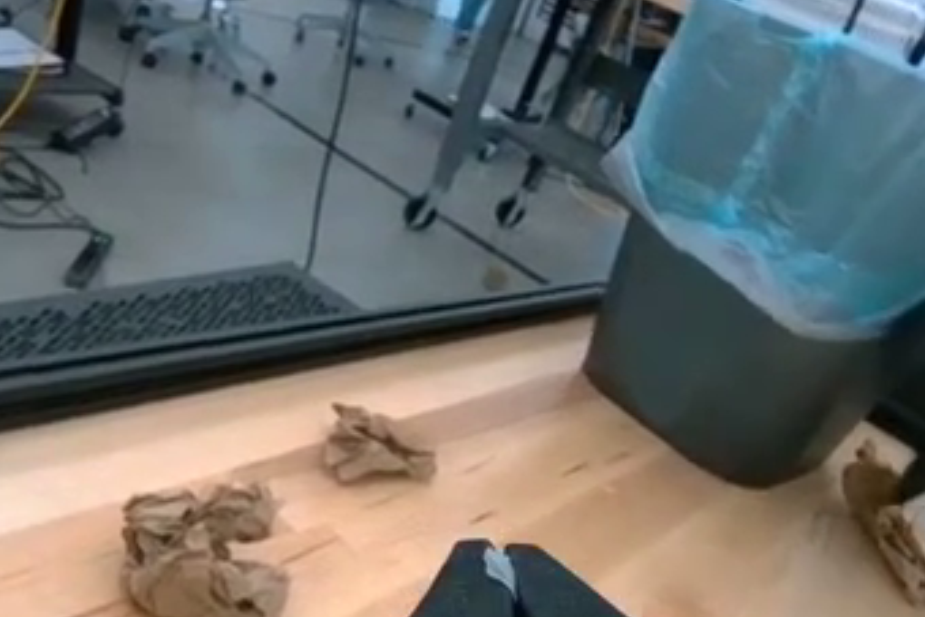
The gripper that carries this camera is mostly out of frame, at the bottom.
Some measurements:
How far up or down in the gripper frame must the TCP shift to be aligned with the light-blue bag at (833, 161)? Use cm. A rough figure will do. Move 4 centimetres up.
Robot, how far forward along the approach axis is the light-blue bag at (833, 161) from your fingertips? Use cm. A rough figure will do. Close to 28 centimetres.
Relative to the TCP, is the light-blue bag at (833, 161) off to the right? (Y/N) Y
